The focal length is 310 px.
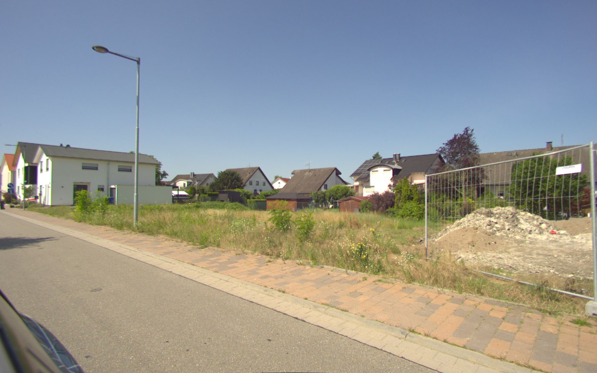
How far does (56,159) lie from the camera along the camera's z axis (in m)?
35.8

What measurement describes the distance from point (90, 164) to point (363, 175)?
45.3 meters

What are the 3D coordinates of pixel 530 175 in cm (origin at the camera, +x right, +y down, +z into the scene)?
(1935, -78, 2533)

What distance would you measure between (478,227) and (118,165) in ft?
139

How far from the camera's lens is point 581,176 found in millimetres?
24607

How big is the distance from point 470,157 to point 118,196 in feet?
130

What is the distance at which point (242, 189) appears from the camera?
74.7 meters

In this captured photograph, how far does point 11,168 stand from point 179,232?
221 ft

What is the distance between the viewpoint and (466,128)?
3058 centimetres

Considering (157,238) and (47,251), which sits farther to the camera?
(157,238)

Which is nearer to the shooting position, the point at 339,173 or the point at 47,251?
the point at 47,251

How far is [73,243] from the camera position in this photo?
9.15 meters

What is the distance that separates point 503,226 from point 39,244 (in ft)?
51.2

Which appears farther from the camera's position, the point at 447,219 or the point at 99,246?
the point at 447,219

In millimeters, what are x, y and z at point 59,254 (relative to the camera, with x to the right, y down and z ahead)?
(-5643, 1620, 7460)

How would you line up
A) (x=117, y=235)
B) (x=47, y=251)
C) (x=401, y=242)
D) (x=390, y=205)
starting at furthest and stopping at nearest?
(x=390, y=205) → (x=401, y=242) → (x=117, y=235) → (x=47, y=251)

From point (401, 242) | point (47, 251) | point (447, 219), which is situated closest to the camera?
point (47, 251)

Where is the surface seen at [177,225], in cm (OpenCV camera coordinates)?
(-440, 149, 1172)

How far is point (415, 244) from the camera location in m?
17.0

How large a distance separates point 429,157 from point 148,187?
4693cm

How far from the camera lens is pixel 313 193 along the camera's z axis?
6700 centimetres

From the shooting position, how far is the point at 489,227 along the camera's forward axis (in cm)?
1170

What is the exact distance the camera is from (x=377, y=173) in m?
58.2
